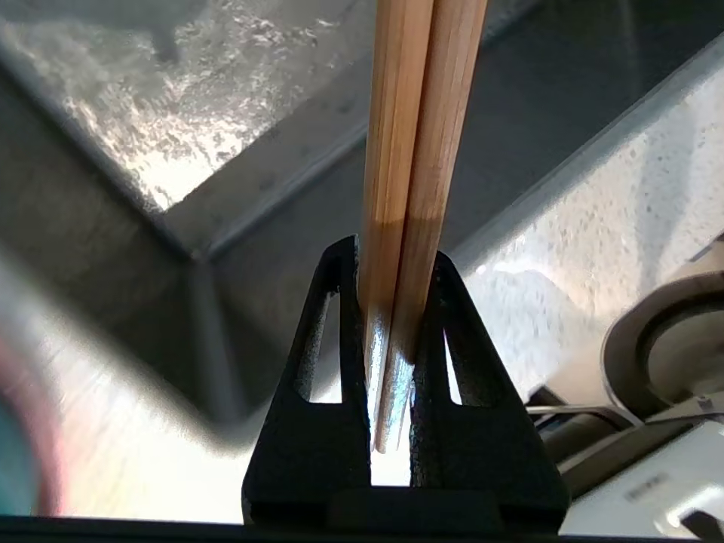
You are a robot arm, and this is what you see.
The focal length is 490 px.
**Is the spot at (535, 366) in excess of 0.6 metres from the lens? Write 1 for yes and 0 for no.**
0

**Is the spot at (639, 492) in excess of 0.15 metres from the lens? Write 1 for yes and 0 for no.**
1

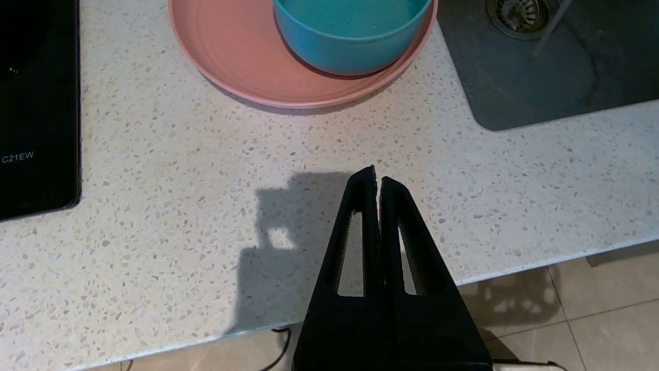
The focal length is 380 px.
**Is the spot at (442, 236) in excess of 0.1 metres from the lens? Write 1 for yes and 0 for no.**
1

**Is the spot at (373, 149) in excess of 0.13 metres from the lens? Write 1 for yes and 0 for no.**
1

